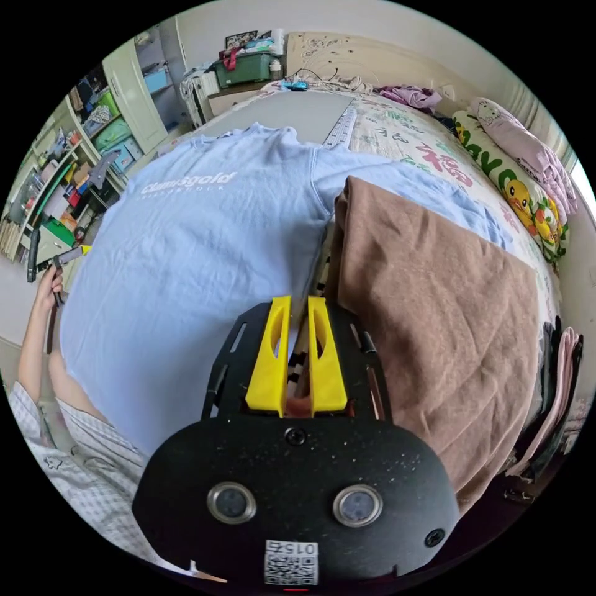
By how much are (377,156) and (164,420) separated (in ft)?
2.46

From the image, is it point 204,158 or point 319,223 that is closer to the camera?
point 319,223

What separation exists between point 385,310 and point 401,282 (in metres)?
0.03

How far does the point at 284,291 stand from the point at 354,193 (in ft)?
0.48

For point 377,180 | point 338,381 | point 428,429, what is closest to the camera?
point 338,381

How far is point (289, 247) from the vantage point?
25.3cm

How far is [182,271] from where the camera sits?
0.821ft

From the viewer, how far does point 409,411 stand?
125 millimetres

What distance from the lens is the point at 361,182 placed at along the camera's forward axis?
0.17 m

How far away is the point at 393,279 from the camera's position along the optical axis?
15.6 cm

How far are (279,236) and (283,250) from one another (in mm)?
26

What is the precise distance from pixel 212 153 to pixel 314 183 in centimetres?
35.3

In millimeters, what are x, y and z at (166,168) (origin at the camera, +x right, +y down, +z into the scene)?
(-429, -441, 379)

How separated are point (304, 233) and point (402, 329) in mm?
196

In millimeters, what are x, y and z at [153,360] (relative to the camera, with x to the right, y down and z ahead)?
(-228, 92, 216)

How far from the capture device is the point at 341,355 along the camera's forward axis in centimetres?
7.7

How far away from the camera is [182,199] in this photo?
0.31 metres

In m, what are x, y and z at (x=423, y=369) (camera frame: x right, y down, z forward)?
(0.118, 0.062, 0.132)

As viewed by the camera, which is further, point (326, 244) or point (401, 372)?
point (326, 244)

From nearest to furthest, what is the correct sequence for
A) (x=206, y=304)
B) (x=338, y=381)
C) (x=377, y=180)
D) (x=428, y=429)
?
(x=338, y=381) → (x=428, y=429) → (x=206, y=304) → (x=377, y=180)

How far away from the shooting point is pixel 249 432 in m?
0.04

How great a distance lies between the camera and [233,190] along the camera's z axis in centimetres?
30.2
